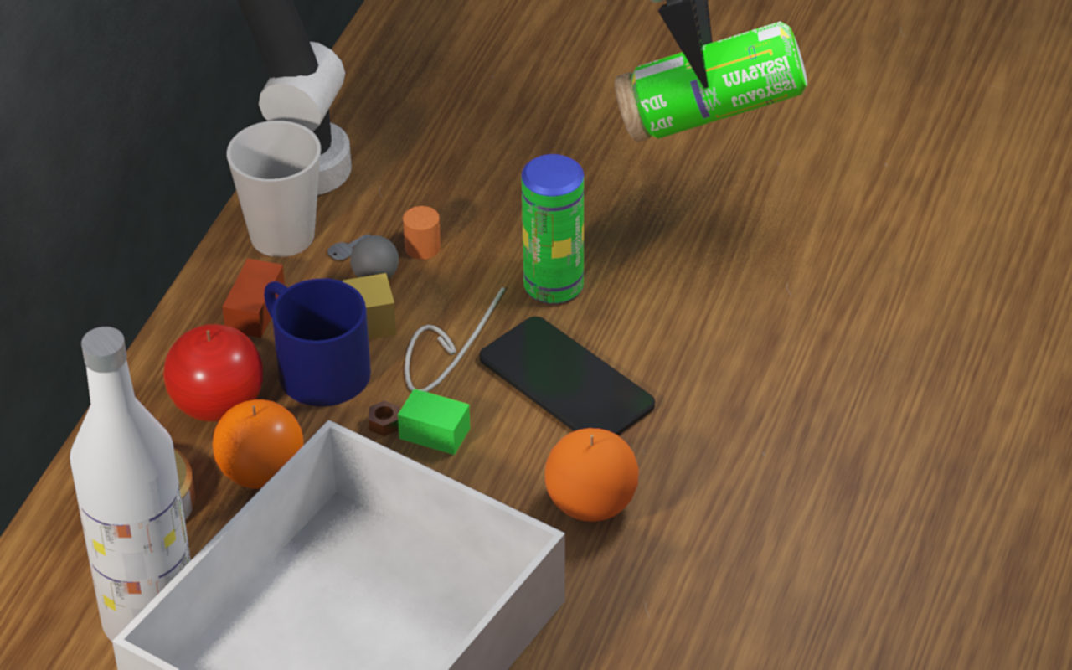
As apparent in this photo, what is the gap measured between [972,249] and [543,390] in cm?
42.5

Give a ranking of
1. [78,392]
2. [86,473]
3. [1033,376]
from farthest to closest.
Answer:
[78,392]
[1033,376]
[86,473]

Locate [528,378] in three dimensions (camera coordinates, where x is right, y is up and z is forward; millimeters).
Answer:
(-7, -37, 2318)

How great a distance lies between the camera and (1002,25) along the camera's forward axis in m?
2.67

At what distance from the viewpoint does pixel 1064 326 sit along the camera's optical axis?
7.768ft

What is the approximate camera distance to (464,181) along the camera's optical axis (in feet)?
8.25

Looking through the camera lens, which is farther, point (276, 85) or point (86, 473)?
point (276, 85)

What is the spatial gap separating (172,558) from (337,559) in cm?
16.6

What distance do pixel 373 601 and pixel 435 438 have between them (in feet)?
0.57

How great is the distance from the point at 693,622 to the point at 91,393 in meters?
0.51

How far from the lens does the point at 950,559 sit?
7.142ft

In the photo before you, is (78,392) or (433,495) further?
(78,392)

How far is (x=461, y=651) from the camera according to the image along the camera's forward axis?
201.3 cm

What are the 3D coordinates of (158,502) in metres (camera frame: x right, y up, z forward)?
(-0.279, -0.124, 2.015)

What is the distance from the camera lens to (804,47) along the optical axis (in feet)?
8.70

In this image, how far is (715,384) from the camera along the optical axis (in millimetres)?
2321

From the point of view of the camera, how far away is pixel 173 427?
2293mm
